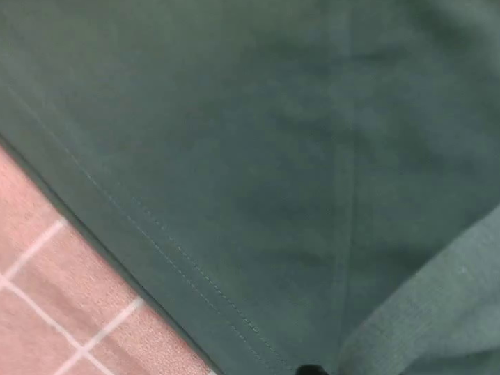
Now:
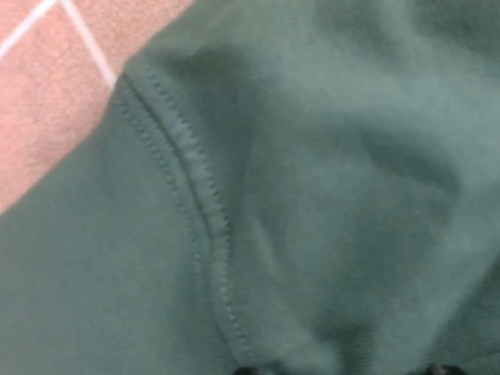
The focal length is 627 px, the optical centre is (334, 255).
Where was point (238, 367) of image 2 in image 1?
on the gripper
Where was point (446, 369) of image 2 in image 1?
on the gripper
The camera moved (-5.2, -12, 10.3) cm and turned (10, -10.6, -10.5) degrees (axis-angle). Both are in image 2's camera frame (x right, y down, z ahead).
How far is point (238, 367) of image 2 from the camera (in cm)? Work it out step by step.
Same point in image 1: it moves with the camera, so can't triangulate
Estimated depth ~ 11.5 cm
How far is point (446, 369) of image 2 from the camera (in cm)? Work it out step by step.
Same point in image 1: it moves with the camera, so can't triangulate
Estimated depth ~ 11.2 cm
